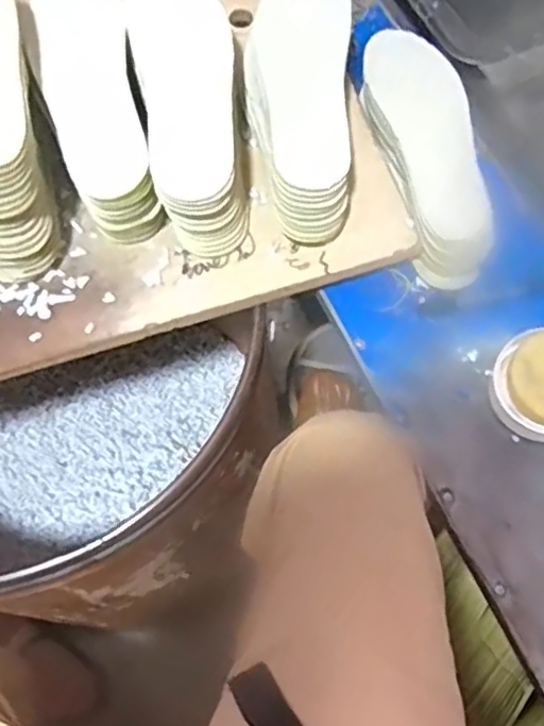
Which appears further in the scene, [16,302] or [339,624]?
[16,302]

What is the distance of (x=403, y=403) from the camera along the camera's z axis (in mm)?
623

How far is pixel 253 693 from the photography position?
489 millimetres

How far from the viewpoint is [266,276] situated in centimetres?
63.5

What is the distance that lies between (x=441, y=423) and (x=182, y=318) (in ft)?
0.859

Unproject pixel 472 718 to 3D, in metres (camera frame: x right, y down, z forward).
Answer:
(0.307, 0.545, 0.952)

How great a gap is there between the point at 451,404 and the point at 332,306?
0.155m

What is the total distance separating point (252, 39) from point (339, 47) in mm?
87

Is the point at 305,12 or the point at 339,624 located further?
the point at 305,12

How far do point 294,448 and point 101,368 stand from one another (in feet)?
1.950

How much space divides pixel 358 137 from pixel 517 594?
46.3 centimetres

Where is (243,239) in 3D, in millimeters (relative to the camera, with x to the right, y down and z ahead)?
(-25, -115, 642)

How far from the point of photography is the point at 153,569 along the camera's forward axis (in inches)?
28.86

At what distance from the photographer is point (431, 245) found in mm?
651

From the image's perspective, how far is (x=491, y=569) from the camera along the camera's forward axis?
547mm

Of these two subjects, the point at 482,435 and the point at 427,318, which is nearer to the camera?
the point at 482,435

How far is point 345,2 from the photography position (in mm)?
646

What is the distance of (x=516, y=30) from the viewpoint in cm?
76.2

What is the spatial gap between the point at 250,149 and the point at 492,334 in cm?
30.4

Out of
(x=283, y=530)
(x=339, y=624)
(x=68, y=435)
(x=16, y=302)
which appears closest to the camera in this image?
(x=339, y=624)

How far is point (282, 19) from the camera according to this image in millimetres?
652

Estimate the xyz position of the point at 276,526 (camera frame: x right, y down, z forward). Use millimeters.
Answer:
(5, 146, 579)

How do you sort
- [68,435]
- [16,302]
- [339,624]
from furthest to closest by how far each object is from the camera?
1. [68,435]
2. [16,302]
3. [339,624]
